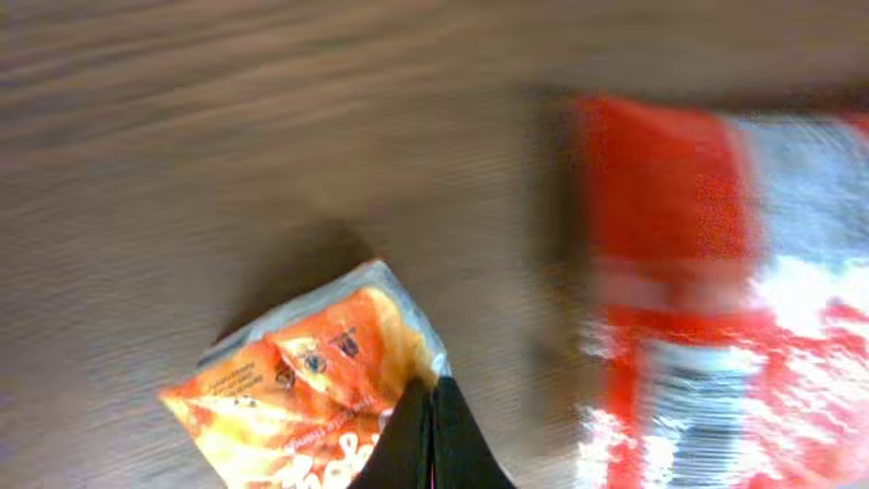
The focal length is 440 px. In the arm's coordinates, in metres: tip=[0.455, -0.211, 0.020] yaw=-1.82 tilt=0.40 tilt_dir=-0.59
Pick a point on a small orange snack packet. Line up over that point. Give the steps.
Small orange snack packet: at (307, 387)
Going straight down, the gripper lands at: (418, 358)
Offset right in the image ≈ -0.027 m
Offset up in the image ≈ 0.001 m
Image right, in the arm's axes = (cos(yaw), sin(yaw)) = (cos(-1.82), sin(-1.82)) = (-0.247, -0.969)
Image up, in the arm's axes = (-sin(yaw), cos(yaw)) = (0.969, -0.247)
Move = offset right · image right + offset up · image up = -0.027 · (-0.247, -0.969) + 0.001 · (0.969, -0.247) = (0.008, 0.026) m
New position = tip + move = (0.455, -0.211) + (0.008, 0.026) = (0.463, -0.185) m
Length of the move = √(0.008² + 0.026²) = 0.027 m
Lined up before the move (within 0.02 m)? 0.027 ≥ 0.02, so no
